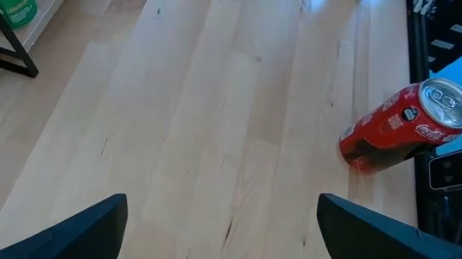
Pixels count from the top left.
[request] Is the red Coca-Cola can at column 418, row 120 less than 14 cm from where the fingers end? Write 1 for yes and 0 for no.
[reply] 0
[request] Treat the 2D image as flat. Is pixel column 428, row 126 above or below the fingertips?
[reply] Pixel column 428, row 126 appears above the fingertips in the 2D image.
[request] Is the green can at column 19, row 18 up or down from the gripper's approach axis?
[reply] It's up.
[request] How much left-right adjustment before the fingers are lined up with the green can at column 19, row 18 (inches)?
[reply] Maybe 7.8 in to the left.
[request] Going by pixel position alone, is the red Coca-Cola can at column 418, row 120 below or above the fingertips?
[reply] The red Coca-Cola can at column 418, row 120 appears above the fingertips in the image.
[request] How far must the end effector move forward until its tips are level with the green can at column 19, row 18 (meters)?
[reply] The green can at column 19, row 18 is 0.234 m ahead.
